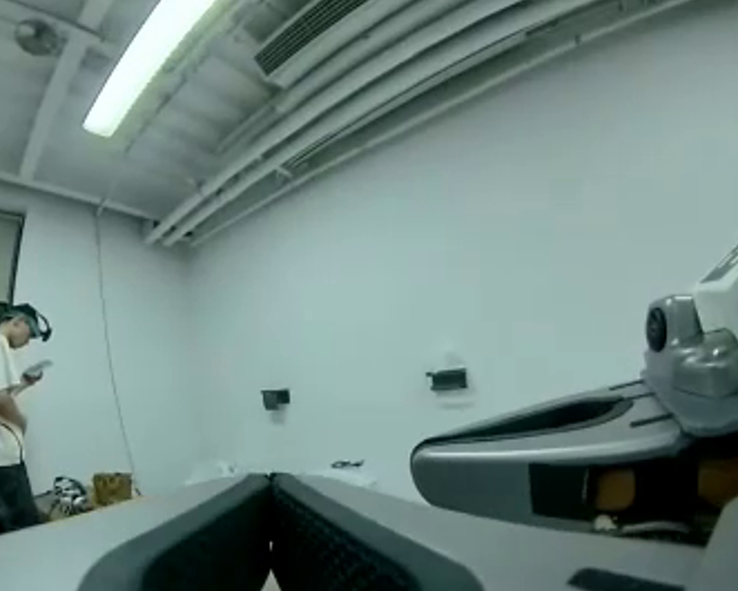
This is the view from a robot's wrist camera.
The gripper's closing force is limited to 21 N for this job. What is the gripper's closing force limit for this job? 21 N
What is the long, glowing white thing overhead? It is a ceiling light.
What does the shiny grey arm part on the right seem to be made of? Metal or hard plastic
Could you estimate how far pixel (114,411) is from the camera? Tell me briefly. 6.7 ft.
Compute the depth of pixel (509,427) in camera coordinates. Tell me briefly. Close to 0.5 ft.
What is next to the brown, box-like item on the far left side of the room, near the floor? A tangled-looking black and white item is next to it.
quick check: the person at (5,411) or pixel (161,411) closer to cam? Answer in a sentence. The person at (5,411) is in front.
